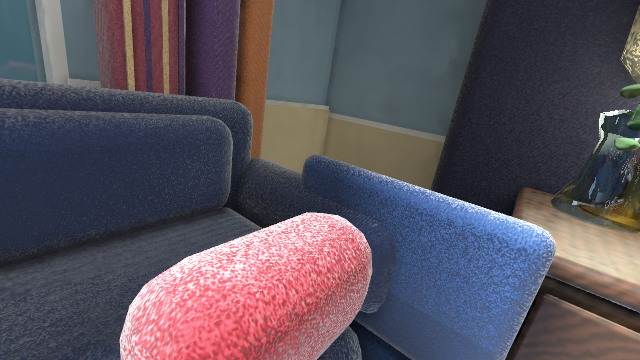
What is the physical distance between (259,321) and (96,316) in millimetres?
418

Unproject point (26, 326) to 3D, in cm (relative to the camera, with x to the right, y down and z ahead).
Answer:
(-50.5, 25.2, 46.6)

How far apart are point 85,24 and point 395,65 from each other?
1.728m

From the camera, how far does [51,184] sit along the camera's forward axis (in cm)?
57.9

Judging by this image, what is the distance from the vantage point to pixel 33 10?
104.3 cm

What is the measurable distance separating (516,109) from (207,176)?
1.400 meters

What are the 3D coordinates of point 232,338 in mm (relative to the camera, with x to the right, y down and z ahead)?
(-89, 162, 276)

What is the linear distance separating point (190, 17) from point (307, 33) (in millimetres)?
1061

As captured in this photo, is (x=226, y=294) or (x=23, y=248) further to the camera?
(x=23, y=248)

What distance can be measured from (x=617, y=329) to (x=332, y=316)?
2.175 ft

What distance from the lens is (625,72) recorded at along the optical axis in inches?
41.78

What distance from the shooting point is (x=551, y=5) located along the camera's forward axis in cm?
116.1

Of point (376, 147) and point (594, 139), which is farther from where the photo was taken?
point (376, 147)

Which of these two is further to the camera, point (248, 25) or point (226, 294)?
point (248, 25)

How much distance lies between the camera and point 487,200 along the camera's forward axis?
1.417m

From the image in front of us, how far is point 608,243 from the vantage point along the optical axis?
76.6 cm

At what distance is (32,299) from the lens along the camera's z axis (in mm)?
517

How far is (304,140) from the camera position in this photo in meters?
2.214

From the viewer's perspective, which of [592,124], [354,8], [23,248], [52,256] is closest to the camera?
[23,248]

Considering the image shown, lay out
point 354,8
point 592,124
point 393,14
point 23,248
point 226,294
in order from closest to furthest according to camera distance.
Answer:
point 226,294 < point 23,248 < point 592,124 < point 393,14 < point 354,8

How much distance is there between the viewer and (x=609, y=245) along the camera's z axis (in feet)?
2.469

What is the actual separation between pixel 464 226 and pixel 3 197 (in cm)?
96.1

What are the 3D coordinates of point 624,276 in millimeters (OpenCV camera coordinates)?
(666, 211, 592)
